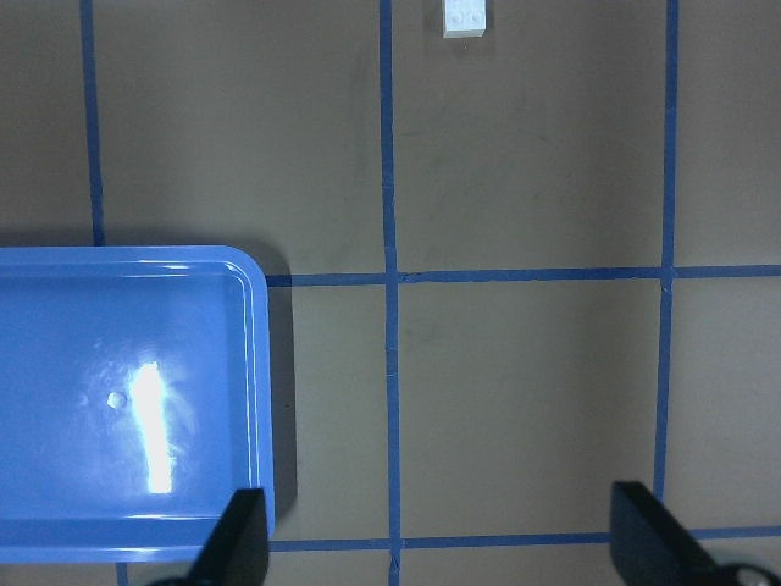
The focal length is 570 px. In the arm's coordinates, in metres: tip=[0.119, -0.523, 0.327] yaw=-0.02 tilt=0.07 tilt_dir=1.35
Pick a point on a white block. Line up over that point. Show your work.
White block: at (454, 27)
Where the gripper would land: (402, 345)
Offset right in the picture: about 0.044 m
Offset up in the picture: about 0.255 m
Picture right, in the arm's axes = (cos(yaw), sin(yaw)) = (cos(-0.02), sin(-0.02)) = (1.000, -0.020)
Picture up, in the arm's axes = (-sin(yaw), cos(yaw)) = (0.020, 1.000)
Move = offset right * picture right + offset up * picture up = 0.044 * (1.000, -0.020) + 0.255 * (0.020, 1.000) = (0.049, 0.254) m
New position = tip + move = (0.119, -0.523) + (0.049, 0.254) = (0.168, -0.269) m
Distance to move = sqrt(0.049^2 + 0.254^2) = 0.259 m
Lined up to begin with (within 0.02 m)? 0.259 >= 0.02, so no
